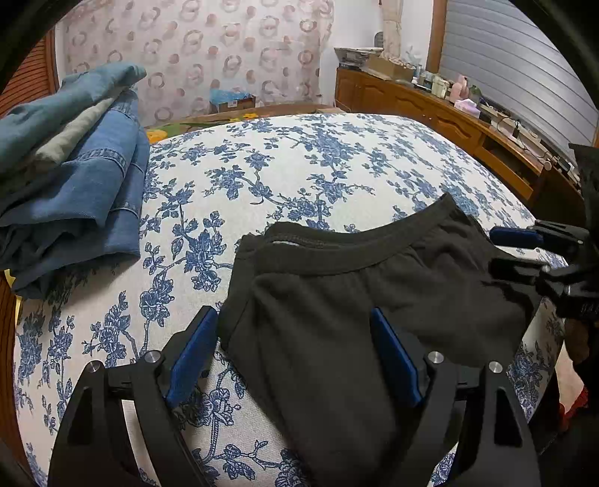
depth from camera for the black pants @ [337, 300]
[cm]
That's 12.2 cm.

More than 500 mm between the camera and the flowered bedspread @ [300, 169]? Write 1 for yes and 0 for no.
0

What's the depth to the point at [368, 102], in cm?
Close to 149.8 cm.

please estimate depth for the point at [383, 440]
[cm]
Roughly 6.9 cm.

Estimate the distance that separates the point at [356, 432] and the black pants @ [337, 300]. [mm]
Around 70 mm, point to point.

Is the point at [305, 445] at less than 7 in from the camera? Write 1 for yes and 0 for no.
1

